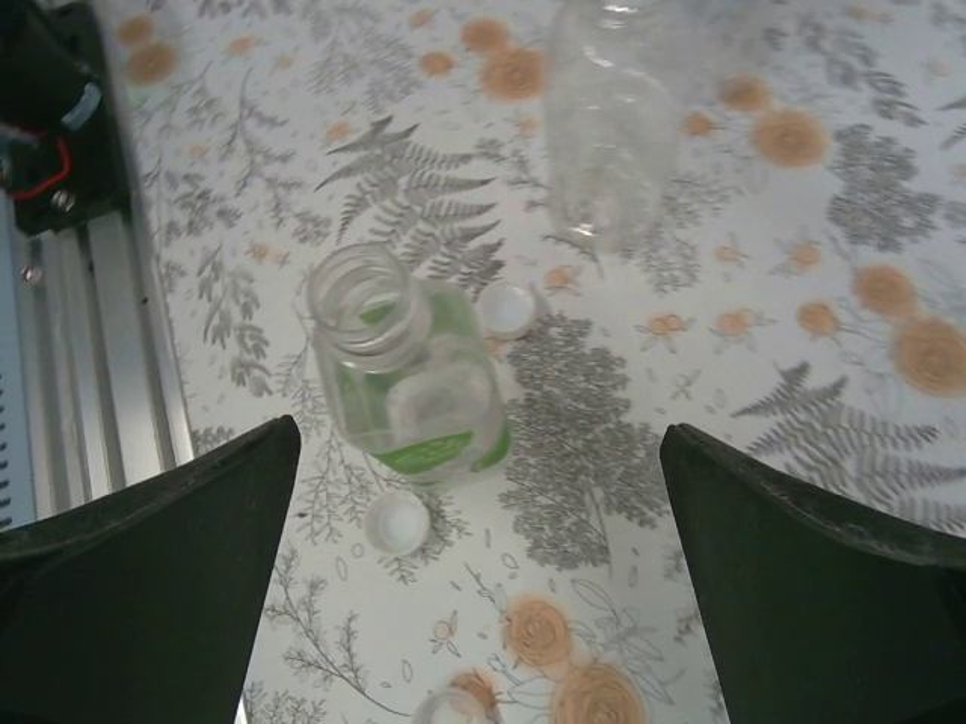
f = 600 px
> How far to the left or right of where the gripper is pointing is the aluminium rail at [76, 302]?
Roughly 251 mm to the left for the aluminium rail at [76, 302].
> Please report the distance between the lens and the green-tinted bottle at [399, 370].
177 mm, roughly.
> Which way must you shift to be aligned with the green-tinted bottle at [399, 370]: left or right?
Left, judging by the image.
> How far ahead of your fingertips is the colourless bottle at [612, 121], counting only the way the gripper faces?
162 mm ahead.
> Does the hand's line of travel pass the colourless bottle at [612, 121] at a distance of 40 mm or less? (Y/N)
N
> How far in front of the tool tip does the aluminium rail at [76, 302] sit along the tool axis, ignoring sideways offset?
About 177 mm.
